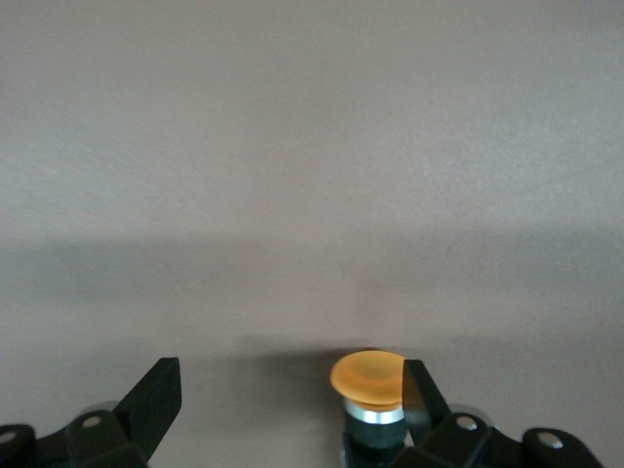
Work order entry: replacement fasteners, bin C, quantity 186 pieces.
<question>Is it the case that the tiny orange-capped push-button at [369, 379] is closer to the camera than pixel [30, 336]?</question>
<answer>Yes.</answer>
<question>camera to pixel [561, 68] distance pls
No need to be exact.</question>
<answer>Approximately 7in.</answer>
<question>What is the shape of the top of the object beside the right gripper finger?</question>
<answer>Round, like a disc.</answer>
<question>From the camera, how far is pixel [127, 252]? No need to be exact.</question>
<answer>Approximately 7in.</answer>
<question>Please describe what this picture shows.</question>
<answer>Two black gripper fingers are open above a plain light grey surface, with a small object that has an orange cap, a silver band and a dark base beside the right finger.</answer>
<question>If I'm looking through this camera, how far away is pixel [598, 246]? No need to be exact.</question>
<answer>Approximately 7in.</answer>
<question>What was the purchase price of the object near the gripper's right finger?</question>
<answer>The photo cannot show its price.</answer>
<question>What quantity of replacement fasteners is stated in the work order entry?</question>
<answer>186 pieces.</answer>
